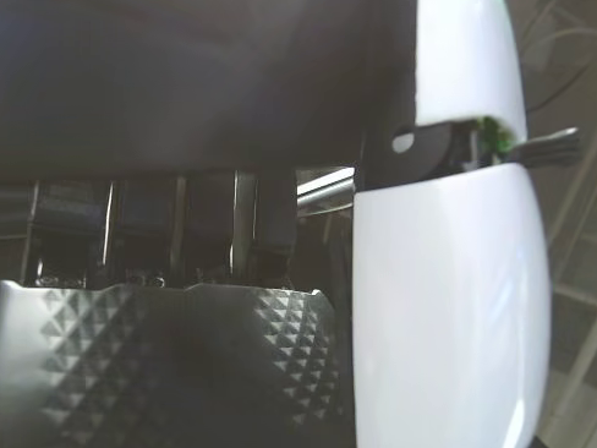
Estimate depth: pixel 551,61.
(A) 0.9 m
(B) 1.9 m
B
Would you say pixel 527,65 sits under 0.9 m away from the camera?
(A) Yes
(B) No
B
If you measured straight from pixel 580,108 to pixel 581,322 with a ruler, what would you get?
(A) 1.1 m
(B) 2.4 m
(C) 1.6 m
A
